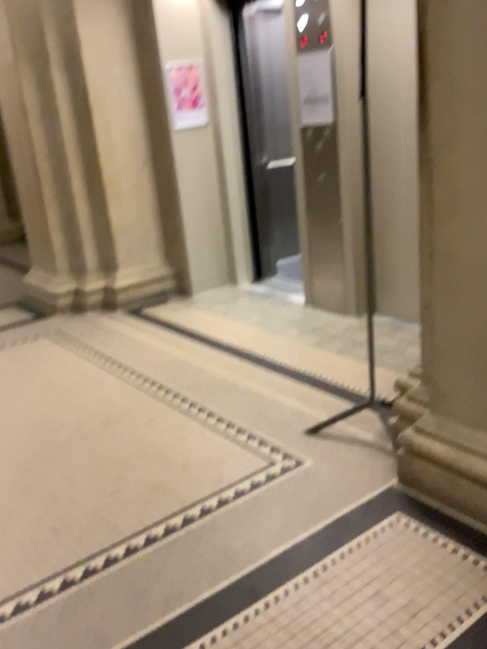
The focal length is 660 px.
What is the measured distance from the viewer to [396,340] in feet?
11.8

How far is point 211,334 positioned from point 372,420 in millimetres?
1460

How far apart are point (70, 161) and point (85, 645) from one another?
12.3 ft

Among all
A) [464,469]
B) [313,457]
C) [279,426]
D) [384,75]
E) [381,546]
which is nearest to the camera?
[381,546]

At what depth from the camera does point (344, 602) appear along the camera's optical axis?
6.41ft

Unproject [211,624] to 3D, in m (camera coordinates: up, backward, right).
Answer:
(-0.86, -1.92, -0.09)

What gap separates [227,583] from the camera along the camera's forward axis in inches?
81.4

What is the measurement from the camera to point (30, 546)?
7.54ft

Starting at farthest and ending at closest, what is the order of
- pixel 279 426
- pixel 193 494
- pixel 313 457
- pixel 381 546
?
pixel 279 426 > pixel 313 457 > pixel 193 494 > pixel 381 546

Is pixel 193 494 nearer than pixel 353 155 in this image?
Yes

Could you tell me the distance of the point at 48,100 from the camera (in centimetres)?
484

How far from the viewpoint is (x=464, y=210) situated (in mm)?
2154

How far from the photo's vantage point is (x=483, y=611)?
1876mm

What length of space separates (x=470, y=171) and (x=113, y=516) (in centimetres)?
172

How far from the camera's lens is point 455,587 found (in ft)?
6.48

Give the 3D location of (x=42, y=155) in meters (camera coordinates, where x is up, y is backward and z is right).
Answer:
(1.27, -4.91, -1.52)

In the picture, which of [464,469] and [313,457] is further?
[313,457]

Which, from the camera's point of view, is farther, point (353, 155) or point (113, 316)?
point (113, 316)

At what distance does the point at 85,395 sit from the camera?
344cm

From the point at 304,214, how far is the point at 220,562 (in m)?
2.85

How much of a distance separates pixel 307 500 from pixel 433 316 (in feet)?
2.73

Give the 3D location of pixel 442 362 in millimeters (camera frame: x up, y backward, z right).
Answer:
(-138, -2475, 736)

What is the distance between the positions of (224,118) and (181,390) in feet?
7.96
